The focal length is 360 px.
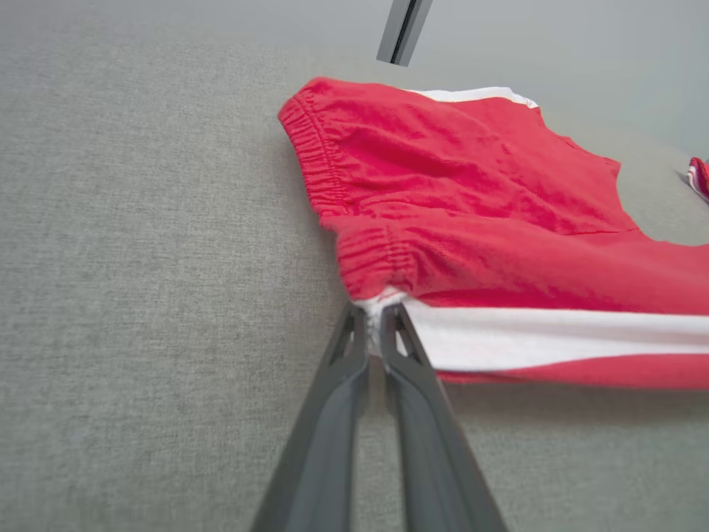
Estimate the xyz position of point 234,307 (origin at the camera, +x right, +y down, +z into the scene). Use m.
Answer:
(-0.053, 0.019, 0.164)

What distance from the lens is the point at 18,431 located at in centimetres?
12.2

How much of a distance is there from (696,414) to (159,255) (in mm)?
317

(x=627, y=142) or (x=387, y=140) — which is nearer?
(x=387, y=140)

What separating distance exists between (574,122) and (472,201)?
0.331 meters

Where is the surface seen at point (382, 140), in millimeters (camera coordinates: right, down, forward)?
(16, -70, 205)

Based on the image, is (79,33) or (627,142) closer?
(79,33)

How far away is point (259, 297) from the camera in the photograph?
0.558 ft

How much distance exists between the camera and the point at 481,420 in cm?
16.4

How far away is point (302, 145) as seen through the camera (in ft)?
0.649

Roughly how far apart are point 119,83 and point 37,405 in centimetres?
20.3

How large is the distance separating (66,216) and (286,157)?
11.6 centimetres

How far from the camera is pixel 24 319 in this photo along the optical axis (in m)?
0.142

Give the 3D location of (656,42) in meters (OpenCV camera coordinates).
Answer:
(0.640, -0.479, 0.717)

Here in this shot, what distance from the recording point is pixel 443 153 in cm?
22.5

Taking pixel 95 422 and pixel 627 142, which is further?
pixel 627 142

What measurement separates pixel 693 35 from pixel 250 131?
100.3 cm

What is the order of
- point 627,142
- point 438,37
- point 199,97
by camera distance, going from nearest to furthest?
1. point 199,97
2. point 627,142
3. point 438,37

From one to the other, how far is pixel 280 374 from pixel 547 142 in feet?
0.999

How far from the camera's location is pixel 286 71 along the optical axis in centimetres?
31.1

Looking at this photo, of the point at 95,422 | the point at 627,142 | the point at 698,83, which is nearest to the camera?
the point at 95,422

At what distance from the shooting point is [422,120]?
22.7 centimetres

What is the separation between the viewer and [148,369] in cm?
14.2
